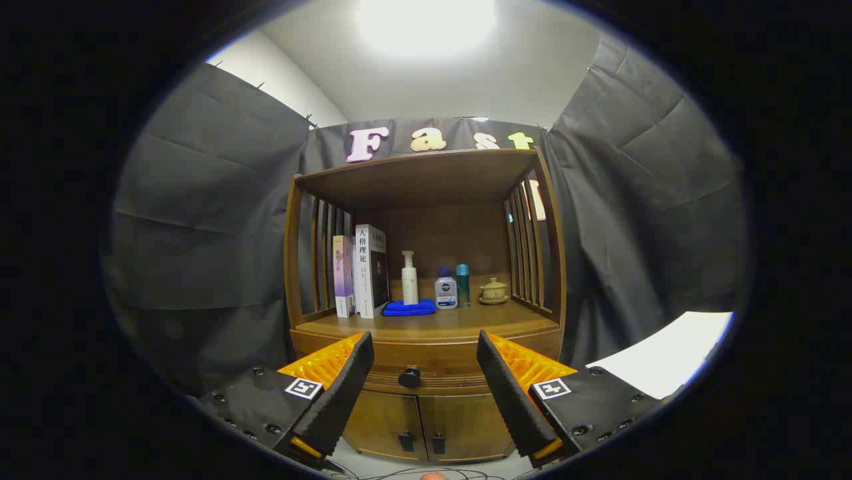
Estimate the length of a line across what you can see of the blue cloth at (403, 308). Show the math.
True size ~ 13.0 cm
Edge pixels: (385, 310), (434, 306)
Size in pixels = sqrt((434 - 385)**2 + (310 - 306)**2) = 49 px
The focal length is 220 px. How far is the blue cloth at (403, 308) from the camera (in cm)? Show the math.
Depth = focal length * true size / size in pixels = 220 * 13.0 / 49 = 58.4 cm
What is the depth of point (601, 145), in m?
0.931
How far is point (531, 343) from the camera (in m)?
0.326
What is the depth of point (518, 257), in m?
0.603
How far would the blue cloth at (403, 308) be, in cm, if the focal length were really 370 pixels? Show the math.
Depth = focal length * true size / size in pixels = 370 * 13.0 / 49 = 98.2 cm
